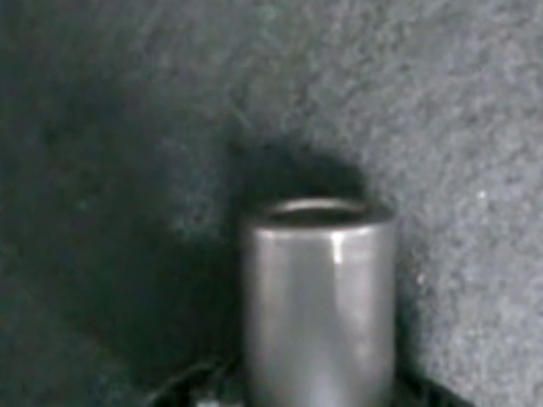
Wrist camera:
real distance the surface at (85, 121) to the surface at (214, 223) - 2 cm
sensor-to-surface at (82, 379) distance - 13 cm
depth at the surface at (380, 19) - 12 cm
